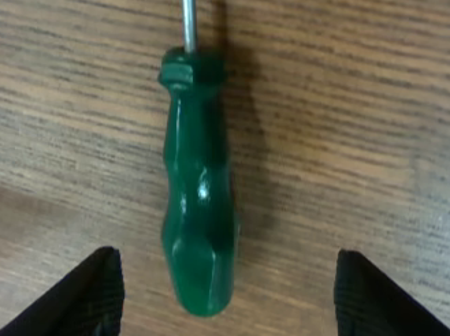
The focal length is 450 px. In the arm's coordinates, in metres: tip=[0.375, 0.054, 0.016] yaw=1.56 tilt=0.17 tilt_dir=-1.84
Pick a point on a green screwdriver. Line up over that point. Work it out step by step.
Green screwdriver: at (201, 223)
Spot straight below the gripper: (240, 223)
Gap right in the picture: about -0.009 m
Gap up in the picture: about 0.003 m
Picture right, in the arm's axes = (cos(yaw), sin(yaw)) = (cos(1.56), sin(1.56)) = (0.011, 1.000)
Picture up, in the arm's axes = (-sin(yaw), cos(yaw)) = (-1.000, 0.011)
Move = gap right * picture right + gap up * picture up = -0.009 * (0.011, 1.000) + 0.003 * (-1.000, 0.011) = (-0.003, -0.009) m
Target = tip + move = (0.375, 0.054) + (-0.003, -0.009) = (0.372, 0.045) m
Distance to move = sqrt((-0.003)^2 + (-0.009)^2) = 0.009 m
Already lined up (within 0.02 m)? 0.009 < 0.02, so yes
